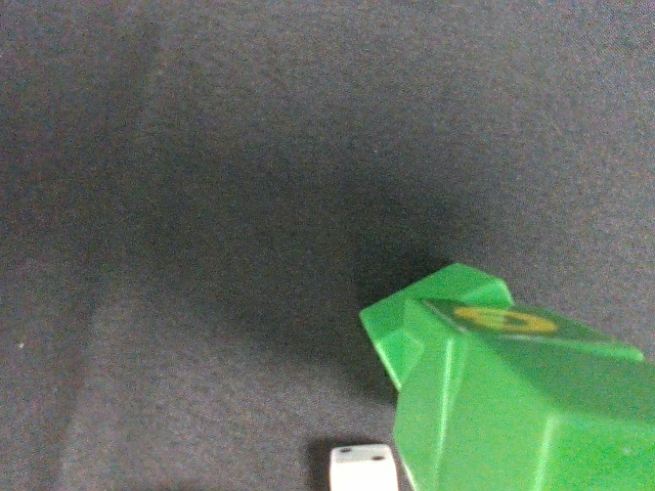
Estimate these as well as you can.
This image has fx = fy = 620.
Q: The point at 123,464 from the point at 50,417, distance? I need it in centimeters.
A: about 2.4 centimeters
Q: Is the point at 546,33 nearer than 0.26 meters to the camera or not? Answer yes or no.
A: yes
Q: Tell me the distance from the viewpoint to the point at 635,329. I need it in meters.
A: about 0.172 meters
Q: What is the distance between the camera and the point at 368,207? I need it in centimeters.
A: about 17.3 centimeters
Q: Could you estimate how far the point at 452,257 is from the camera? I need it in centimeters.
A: about 17.2 centimeters
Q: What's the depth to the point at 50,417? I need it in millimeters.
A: about 175 millimeters
